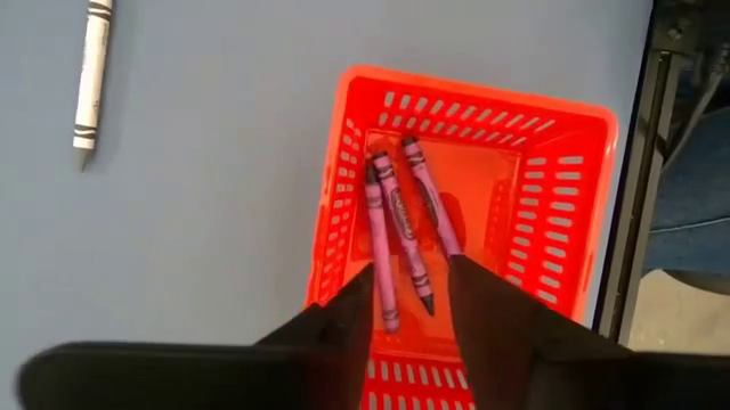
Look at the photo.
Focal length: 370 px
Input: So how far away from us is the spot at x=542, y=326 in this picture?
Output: around 6.4 centimetres
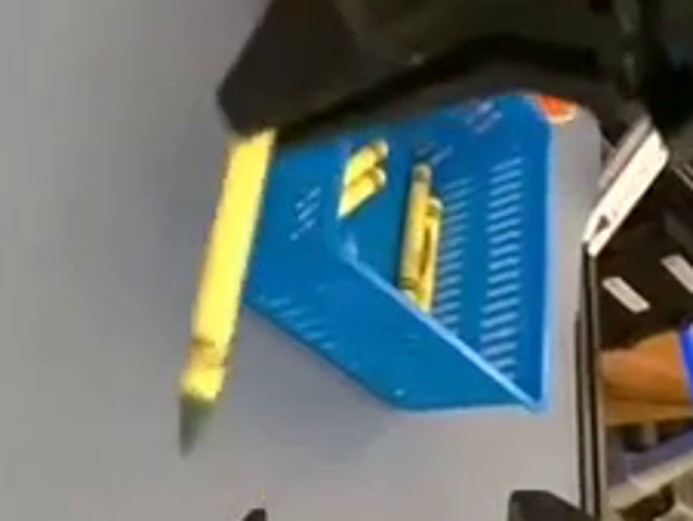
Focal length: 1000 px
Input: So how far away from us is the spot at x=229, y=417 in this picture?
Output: around 31.8 centimetres
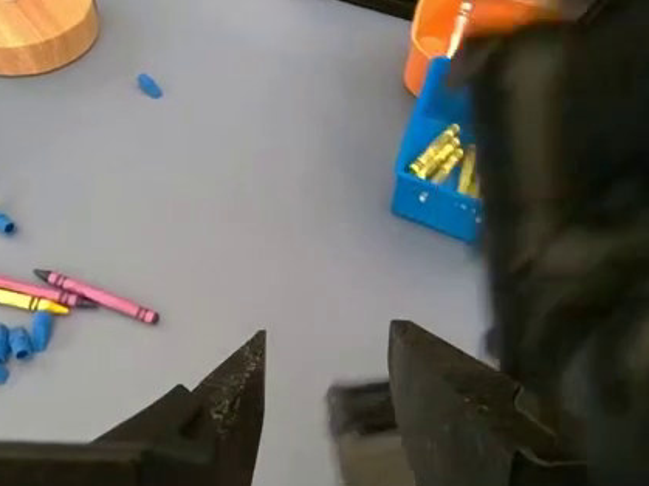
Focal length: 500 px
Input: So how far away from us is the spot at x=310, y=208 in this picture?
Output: around 40.0 centimetres
